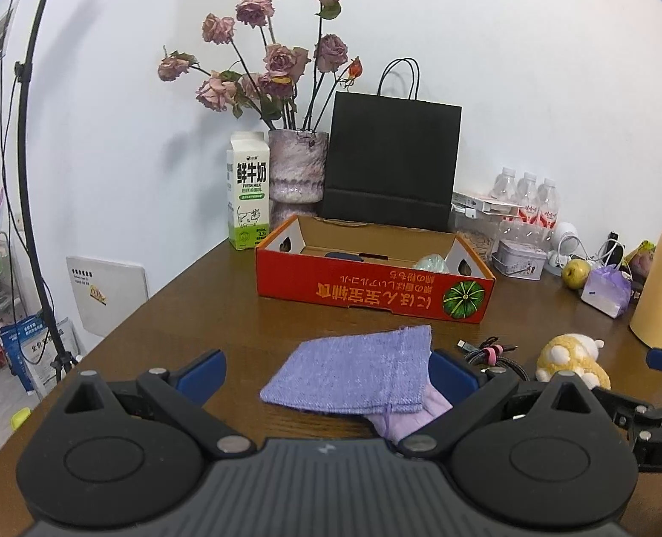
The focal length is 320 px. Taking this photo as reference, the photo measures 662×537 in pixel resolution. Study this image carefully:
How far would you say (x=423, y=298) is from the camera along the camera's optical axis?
405 mm

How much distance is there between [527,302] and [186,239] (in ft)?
2.71

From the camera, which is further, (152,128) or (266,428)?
(152,128)

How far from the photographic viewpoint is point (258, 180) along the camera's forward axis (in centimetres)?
58.0

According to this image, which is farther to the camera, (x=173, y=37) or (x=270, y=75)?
(x=173, y=37)

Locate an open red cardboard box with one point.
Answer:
[372,294]

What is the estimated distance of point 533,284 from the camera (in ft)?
1.88

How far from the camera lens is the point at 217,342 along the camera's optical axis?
33.2cm

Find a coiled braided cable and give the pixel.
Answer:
[491, 355]

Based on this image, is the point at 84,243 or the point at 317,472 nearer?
the point at 317,472

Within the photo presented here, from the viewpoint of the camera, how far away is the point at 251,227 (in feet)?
2.00

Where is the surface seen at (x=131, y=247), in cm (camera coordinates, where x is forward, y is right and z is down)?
(83.7, -61.0, -6.7)

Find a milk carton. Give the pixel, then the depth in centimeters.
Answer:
(248, 189), 57.7 centimeters

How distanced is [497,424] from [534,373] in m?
0.33

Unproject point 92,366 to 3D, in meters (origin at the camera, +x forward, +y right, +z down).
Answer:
(0.256, -0.254, 0.103)

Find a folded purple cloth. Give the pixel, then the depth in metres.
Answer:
(351, 374), 0.255 metres

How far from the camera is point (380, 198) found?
604mm

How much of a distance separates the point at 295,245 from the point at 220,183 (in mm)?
319

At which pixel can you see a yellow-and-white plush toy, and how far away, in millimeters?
(571, 359), 249 millimeters

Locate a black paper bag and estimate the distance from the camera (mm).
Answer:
[390, 160], 578 mm

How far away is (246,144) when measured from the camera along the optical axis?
556mm

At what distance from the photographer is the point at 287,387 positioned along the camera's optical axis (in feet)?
0.86

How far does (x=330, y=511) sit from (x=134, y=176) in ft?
3.14
